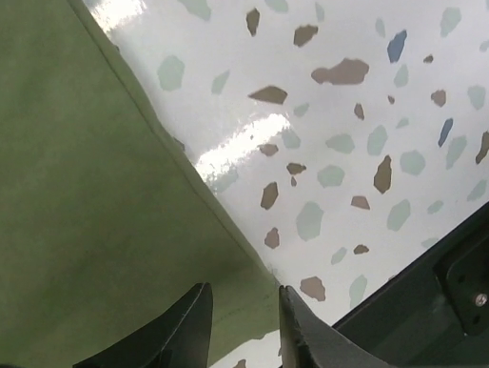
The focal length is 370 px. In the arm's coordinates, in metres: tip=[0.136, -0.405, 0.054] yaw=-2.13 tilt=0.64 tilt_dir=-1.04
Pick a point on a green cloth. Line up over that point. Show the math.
Green cloth: pixel (88, 223)
Where the gripper would land: (221, 258)
Error right in the image: about -0.057 m
Error up in the image: about 0.023 m
Image right, in the arm's axes = (cos(yaw), sin(yaw)) = (cos(-2.13), sin(-2.13)) = (-0.531, -0.848)
Image up, in the arm's axes = (-sin(yaw), cos(yaw)) = (0.848, -0.531)
Move = error right * image right + error up * image up = -0.057 * (-0.531, -0.848) + 0.023 * (0.848, -0.531) = (0.050, 0.036) m
Goal = tip + move = (0.136, -0.405) + (0.050, 0.036) = (0.186, -0.369) m
Length of the move = sqrt(0.050^2 + 0.036^2) = 0.062 m
Lined up already (within 0.02 m)? 0.062 >= 0.02, so no
